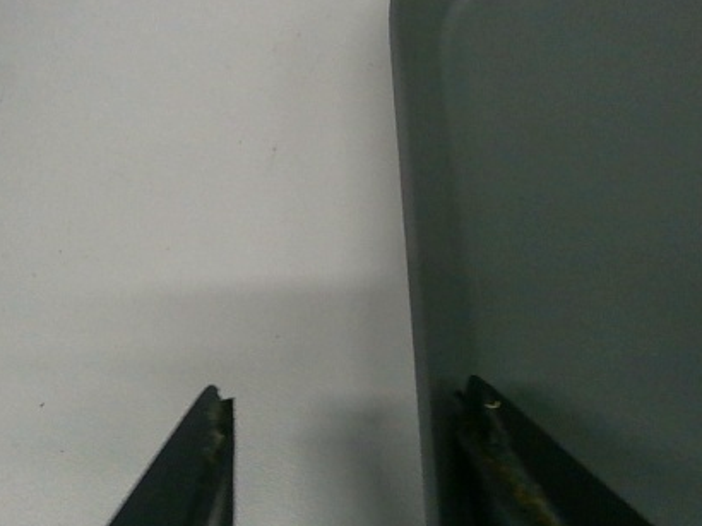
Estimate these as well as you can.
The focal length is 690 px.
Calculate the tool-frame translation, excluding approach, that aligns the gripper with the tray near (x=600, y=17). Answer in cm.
The gripper should go 5.4 centimetres right and 4.1 centimetres up.
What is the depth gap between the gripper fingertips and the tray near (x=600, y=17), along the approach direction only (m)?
About 0.062 metres.
